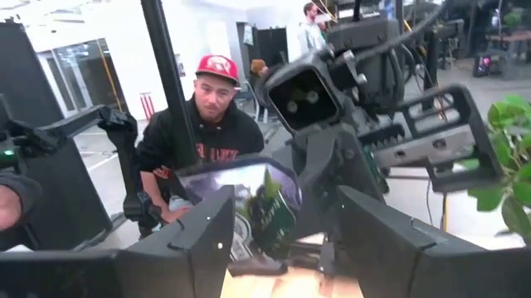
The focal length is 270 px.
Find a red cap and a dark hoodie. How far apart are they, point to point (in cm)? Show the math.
Red cap: at (216, 64), depth ≈ 91.4 cm
Dark hoodie: at (231, 139), depth ≈ 107.0 cm
Gap in the image plane ≈ 25.0 cm
Depth gap = 107.0 − 91.4 = 15.6 cm
Distance = √(gap in the image plane² + depth gap²) = √(25.0² + 15.6²) = 29.5 cm
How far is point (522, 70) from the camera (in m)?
4.685
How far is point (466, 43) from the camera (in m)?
5.029
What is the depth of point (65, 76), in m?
4.254
